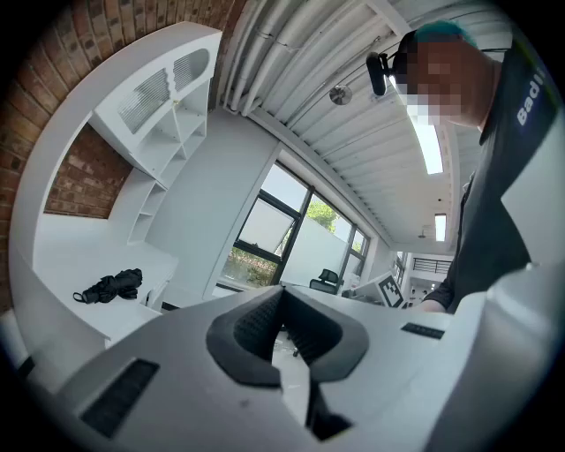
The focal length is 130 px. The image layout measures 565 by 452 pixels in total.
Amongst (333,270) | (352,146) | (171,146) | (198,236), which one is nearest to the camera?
(171,146)

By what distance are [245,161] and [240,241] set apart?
1.165m

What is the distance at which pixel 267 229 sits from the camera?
2212 mm

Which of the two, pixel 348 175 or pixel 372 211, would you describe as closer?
pixel 348 175

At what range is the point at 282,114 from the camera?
1674mm

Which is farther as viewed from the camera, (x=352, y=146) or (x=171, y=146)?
(x=352, y=146)

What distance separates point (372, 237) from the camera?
3.522 m

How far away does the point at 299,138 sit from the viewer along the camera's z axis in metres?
1.950

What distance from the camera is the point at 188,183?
128.2 centimetres

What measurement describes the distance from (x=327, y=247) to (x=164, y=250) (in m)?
2.800

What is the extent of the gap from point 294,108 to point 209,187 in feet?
5.151

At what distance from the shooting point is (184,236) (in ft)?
4.146

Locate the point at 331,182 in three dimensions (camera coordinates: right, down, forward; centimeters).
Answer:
(91.0, -76.4, 234.4)

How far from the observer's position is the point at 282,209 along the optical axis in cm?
221.5

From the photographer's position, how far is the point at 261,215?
2158 mm

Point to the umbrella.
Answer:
(109, 284)

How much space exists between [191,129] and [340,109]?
1698mm

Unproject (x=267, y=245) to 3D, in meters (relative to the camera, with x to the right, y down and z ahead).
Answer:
(-0.263, 0.384, 2.216)
